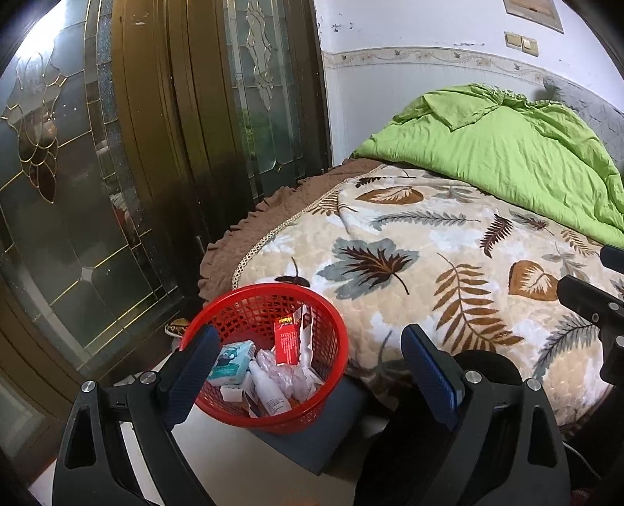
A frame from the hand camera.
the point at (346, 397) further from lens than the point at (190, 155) No
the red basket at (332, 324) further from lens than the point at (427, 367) Yes
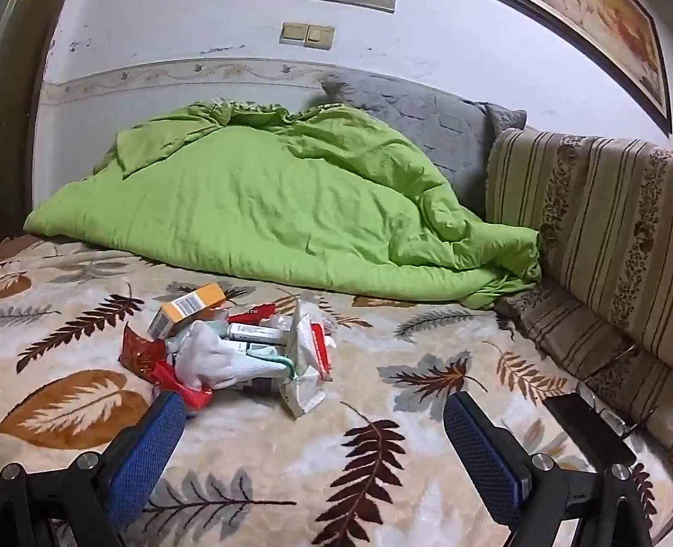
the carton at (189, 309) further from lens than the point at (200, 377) Yes
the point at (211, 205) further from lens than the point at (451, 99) No
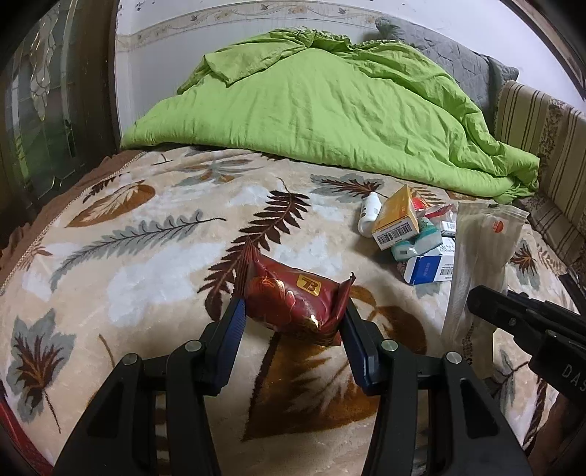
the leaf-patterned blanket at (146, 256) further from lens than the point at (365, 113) No
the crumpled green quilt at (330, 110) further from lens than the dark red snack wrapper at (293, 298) Yes
